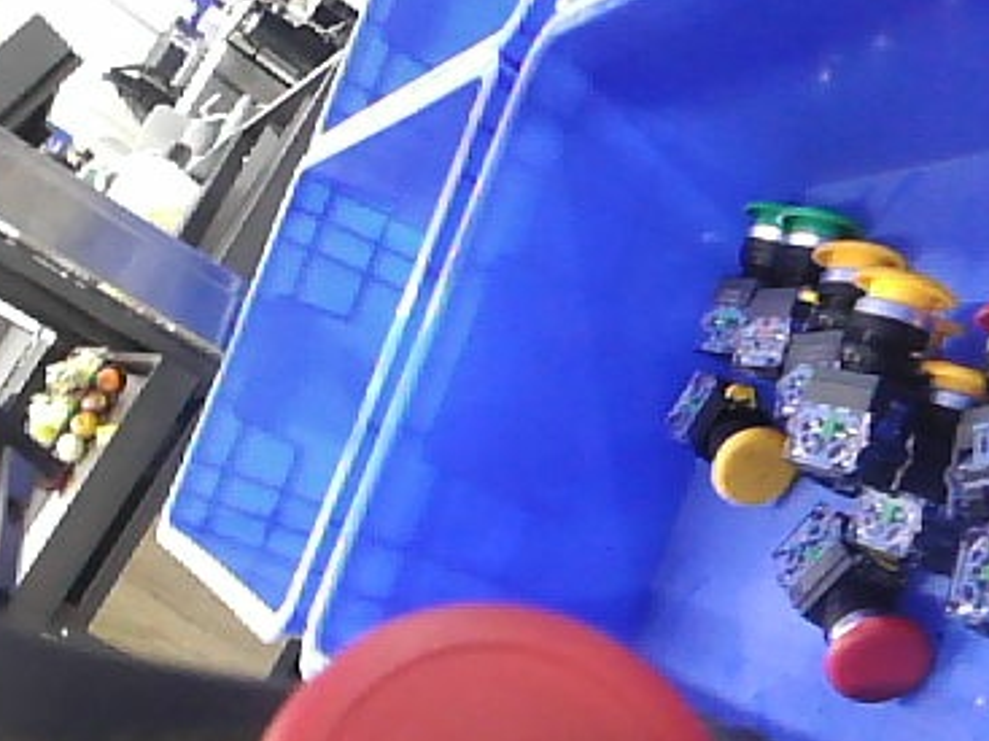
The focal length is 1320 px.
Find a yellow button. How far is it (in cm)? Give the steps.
Position in the image: (750, 470)
Endpoints: (754, 429), (754, 502)
Size in pixels = 502 - 429 = 73 px
Actual size ≈ 3.3 cm
Depth = focal length × actual size / size in pixels = 1320 × 3.3 / 73 = 59.7 cm
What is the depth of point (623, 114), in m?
0.627
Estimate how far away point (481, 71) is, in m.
0.684
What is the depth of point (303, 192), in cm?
102.6
